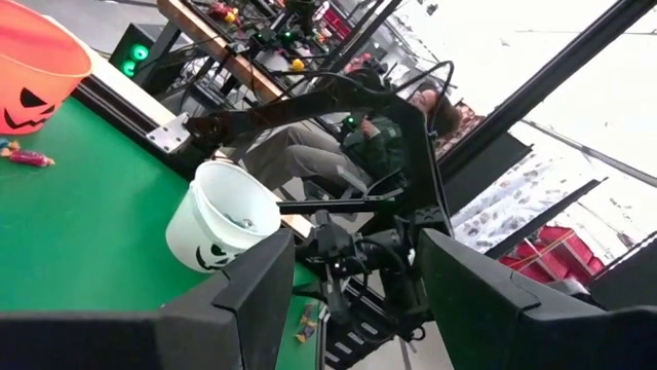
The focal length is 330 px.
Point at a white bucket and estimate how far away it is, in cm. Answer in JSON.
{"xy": [208, 241], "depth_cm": 44.6}
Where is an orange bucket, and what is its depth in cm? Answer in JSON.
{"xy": [44, 58], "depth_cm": 47.1}
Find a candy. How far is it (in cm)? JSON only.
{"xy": [26, 157], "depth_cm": 41.0}
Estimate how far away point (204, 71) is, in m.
2.635
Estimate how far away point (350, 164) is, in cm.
216.5
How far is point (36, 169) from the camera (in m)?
0.419
